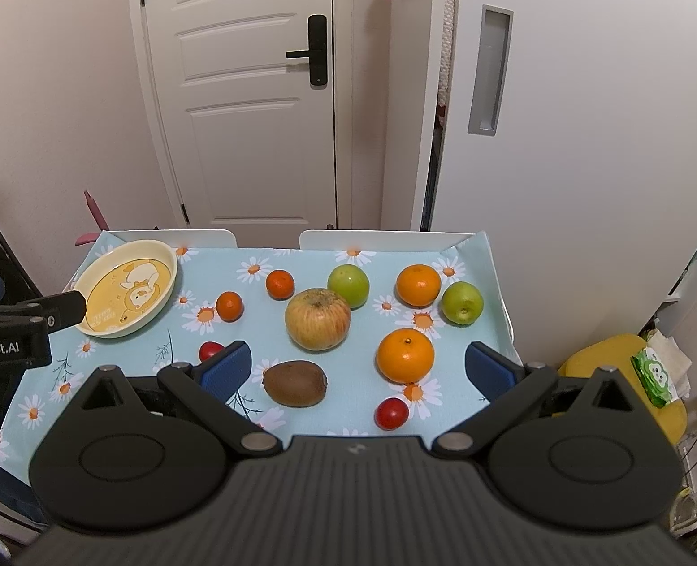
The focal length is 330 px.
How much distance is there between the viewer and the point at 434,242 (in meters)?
0.500

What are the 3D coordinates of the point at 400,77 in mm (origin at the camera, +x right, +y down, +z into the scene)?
(118, -470, 657)

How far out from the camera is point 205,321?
420 mm

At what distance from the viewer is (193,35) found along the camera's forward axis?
0.923m

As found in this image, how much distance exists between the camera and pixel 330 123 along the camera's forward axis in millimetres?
1202

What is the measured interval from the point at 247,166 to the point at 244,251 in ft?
3.215

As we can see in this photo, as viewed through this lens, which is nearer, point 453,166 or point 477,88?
point 477,88

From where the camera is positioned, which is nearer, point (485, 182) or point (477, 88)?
point (477, 88)

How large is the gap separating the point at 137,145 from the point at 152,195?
251mm

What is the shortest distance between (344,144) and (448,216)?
0.858 m

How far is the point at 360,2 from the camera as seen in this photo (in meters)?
0.853

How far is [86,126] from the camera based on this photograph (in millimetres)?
796

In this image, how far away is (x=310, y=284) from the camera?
47.0 centimetres

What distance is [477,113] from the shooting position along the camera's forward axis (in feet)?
1.386

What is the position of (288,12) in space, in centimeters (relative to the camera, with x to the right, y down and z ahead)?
(-21.9, -95.2, 88.6)

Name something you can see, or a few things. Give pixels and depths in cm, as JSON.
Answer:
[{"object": "green apple", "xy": [348, 279], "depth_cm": 41.1}, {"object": "brown kiwi", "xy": [296, 383], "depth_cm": 32.3}, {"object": "daisy-print desk", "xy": [280, 259], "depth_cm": 50.5}, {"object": "big streaked apple", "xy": [318, 318], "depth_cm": 35.1}, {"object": "large orange", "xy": [405, 356], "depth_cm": 33.4}, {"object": "yellow duck plate", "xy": [166, 259], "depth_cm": 48.1}]

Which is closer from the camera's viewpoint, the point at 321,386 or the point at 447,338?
the point at 321,386

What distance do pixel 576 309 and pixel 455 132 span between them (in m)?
0.618
